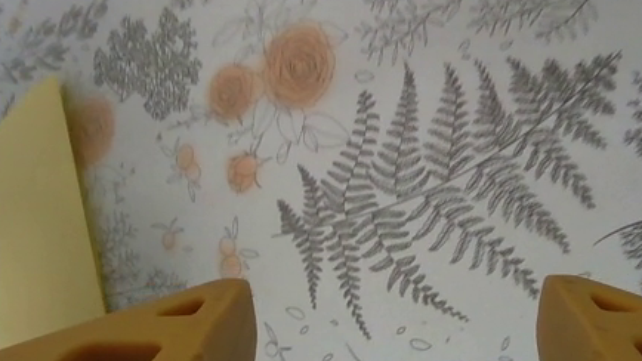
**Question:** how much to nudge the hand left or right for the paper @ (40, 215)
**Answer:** About 0.208 metres to the left.

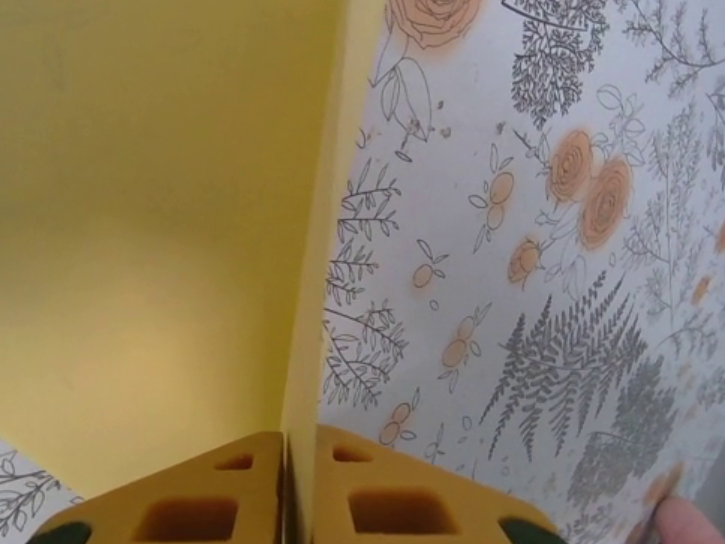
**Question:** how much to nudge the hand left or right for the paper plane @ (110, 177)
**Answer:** About 0.036 metres to the left.

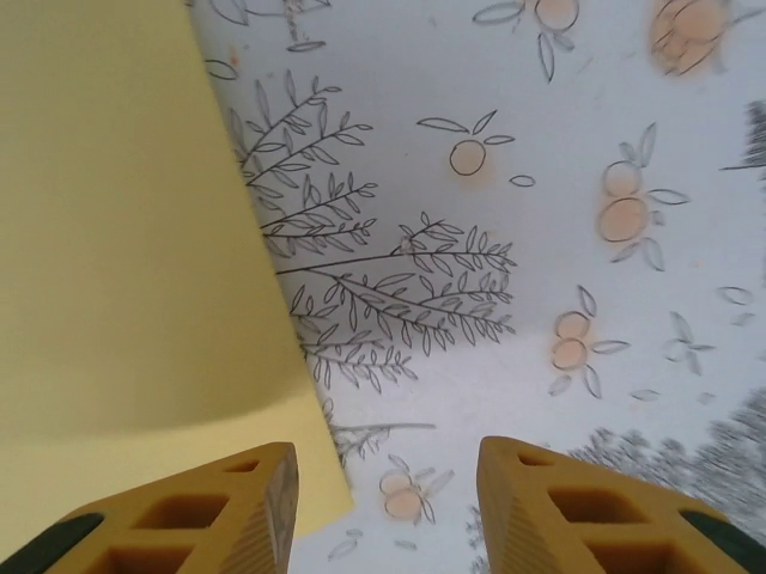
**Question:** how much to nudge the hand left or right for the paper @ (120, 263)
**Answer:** About 0.060 metres to the left.

